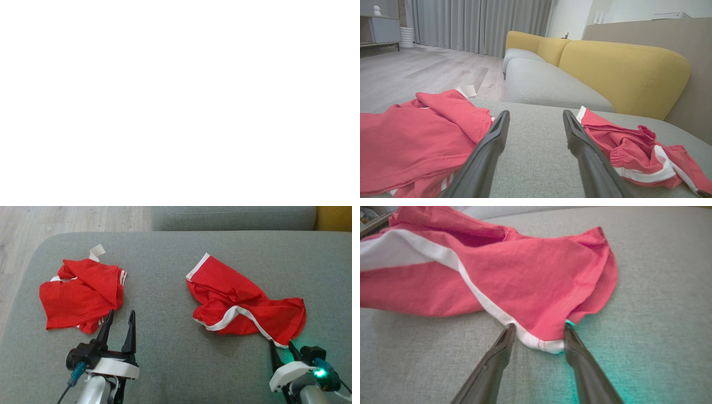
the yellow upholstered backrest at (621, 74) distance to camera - 774 millimetres.
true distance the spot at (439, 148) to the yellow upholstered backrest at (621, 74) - 899 millimetres.
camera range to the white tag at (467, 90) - 295 millimetres.
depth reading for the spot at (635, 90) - 687 millimetres.
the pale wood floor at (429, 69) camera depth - 1621 millimetres.
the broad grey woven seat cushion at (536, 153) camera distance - 239 millimetres.
